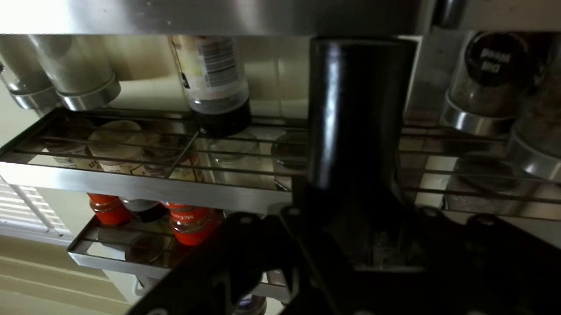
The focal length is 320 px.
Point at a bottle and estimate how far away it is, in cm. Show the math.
Location: (213, 73)
Endpoints: (186, 89), (244, 74)
Apparent size = √((244 - 186)² + (89 - 74)²) = 60 px
Actual size ≈ 4.0 cm
Depth = focal length · actual size / apparent size = 320 · 4.0 / 60 = 21.3 cm
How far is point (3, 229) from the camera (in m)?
0.724
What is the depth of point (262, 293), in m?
0.307
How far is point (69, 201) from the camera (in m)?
0.393
